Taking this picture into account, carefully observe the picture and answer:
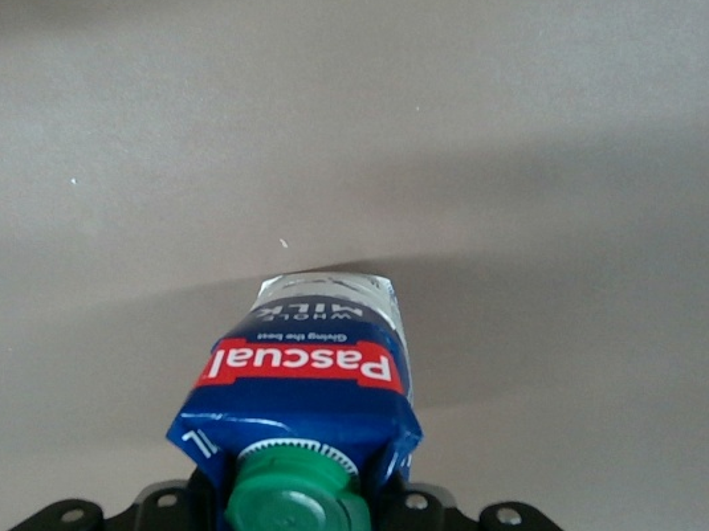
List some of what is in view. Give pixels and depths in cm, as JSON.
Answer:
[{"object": "milk", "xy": [305, 400], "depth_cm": 12.6}]

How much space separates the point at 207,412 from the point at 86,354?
0.230 metres

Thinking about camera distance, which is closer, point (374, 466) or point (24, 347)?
point (374, 466)

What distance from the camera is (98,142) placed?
0.927ft

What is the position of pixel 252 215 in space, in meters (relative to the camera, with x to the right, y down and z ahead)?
(-0.059, -0.029, 0.296)

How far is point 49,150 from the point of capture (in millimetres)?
282

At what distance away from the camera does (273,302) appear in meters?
0.194

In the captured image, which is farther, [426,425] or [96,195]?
[426,425]

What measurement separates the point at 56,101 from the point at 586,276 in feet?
1.051

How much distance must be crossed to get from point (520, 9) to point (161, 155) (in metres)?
0.210

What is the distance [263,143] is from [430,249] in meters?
0.114

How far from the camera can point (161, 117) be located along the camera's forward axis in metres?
0.281

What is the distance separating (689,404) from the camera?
0.338 metres

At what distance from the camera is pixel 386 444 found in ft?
0.397

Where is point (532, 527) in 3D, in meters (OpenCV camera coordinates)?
(0.037, 0.055, 0.105)

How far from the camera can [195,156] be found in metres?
0.287

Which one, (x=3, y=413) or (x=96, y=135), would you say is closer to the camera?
(x=96, y=135)

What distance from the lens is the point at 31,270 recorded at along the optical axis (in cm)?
29.6
